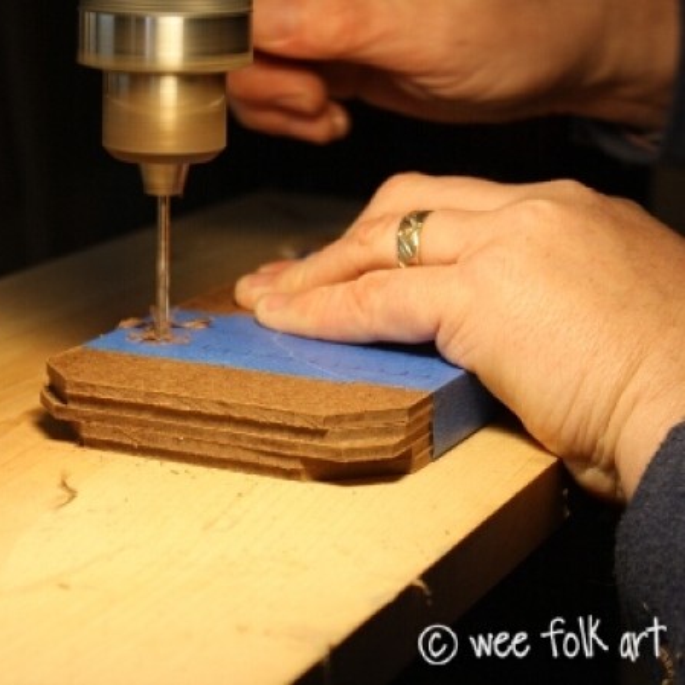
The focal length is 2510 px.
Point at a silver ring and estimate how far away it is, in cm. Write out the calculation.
Location: (411, 238)
Endpoints: (403, 267), (418, 209)
Apparent span = sqrt((418 - 403)^2 + (267 - 209)^2) = 60 px
Physical span ≈ 2.0 cm
Distance from the camera = focal length * physical span / apparent span = 2510 * 2.0 / 60 = 83.7 cm
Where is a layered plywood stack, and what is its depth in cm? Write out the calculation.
Location: (263, 398)
Endpoints: (49, 383), (485, 417)
Apparent span = sqrt((485 - 49)^2 + (417 - 383)^2) = 437 px
Physical span ≈ 13.5 cm
Distance from the camera = focal length * physical span / apparent span = 2510 * 13.5 / 437 = 77.5 cm
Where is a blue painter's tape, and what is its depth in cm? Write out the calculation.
Location: (324, 363)
Endpoints: (89, 342), (492, 403)
Apparent span = sqrt((492 - 89)^2 + (403 - 342)^2) = 408 px
Physical span ≈ 13.1 cm
Distance from the camera = focal length * physical span / apparent span = 2510 * 13.1 / 408 = 80.6 cm
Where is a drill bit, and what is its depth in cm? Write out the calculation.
Location: (162, 270)
Endpoints: (162, 340), (164, 196)
Apparent span = sqrt((164 - 162)^2 + (340 - 196)^2) = 144 px
Physical span ≈ 4.8 cm
Distance from the camera = focal length * physical span / apparent span = 2510 * 4.8 / 144 = 83.7 cm
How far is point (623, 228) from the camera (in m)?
0.818
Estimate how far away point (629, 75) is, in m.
1.041
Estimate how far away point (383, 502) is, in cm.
74.4
